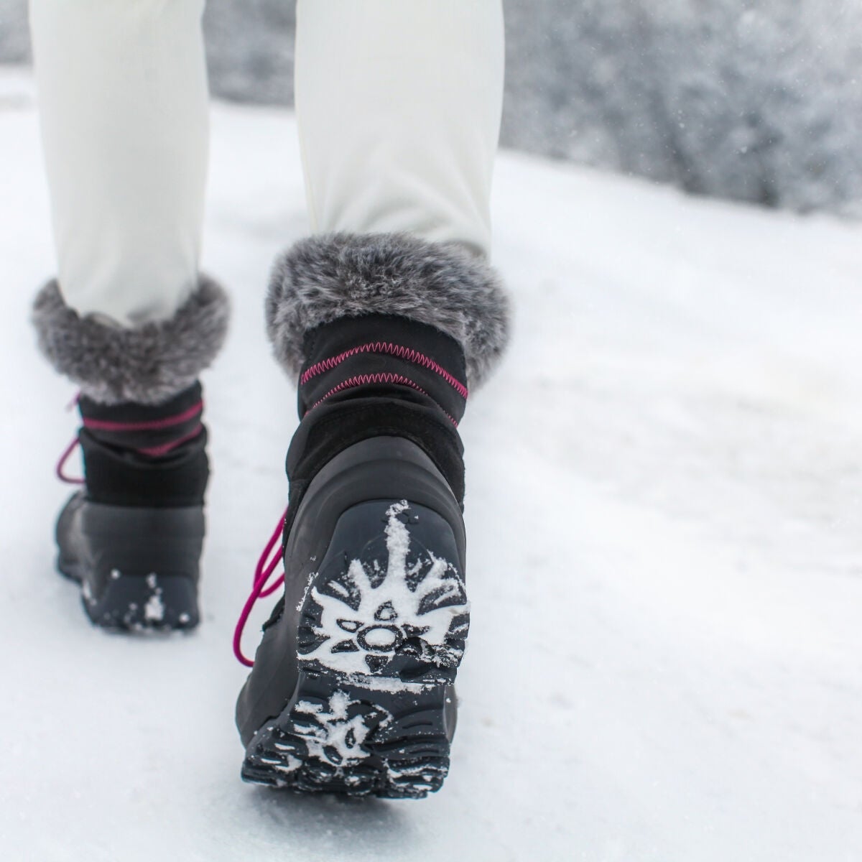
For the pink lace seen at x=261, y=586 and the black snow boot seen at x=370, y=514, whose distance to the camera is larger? The pink lace lies farther out.
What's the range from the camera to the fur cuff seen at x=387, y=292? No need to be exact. About 30 inches from the camera.
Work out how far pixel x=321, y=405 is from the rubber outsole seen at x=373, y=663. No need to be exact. Somewhere around 6 inches.
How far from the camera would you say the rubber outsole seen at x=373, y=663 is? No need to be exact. Roughly 27 inches.
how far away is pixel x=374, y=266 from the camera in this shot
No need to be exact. Around 30 inches.
